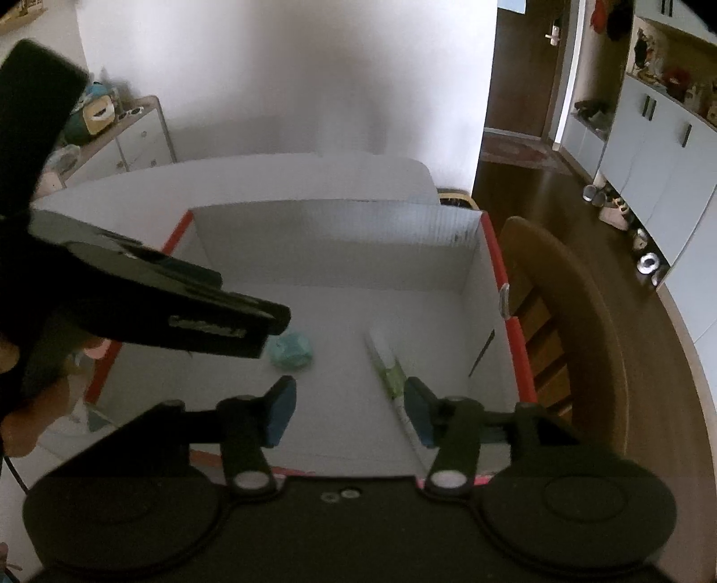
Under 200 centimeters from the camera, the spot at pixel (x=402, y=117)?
Yes.

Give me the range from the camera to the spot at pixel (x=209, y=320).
The depth is 11.9 centimeters.

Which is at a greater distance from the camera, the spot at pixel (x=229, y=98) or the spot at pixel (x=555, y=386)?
Probably the spot at pixel (x=229, y=98).

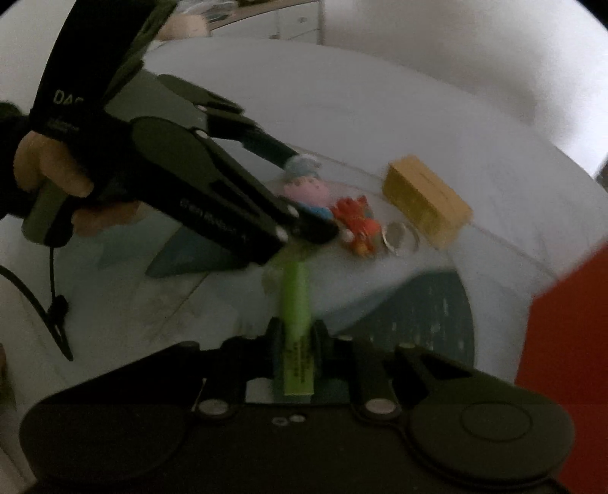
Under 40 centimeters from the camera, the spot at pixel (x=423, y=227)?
Yes.

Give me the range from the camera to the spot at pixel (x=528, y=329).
The depth is 17.1 centimeters.

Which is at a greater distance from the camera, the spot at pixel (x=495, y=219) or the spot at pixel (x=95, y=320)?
Probably the spot at pixel (x=495, y=219).

